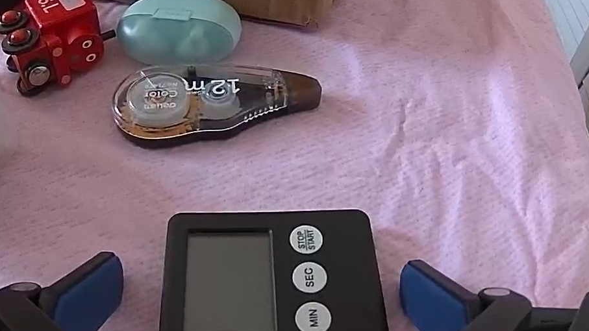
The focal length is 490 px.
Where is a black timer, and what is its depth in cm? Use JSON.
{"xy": [255, 287], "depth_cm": 14.6}
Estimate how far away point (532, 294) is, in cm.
14.6
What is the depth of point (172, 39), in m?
0.210
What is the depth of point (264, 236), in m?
0.158
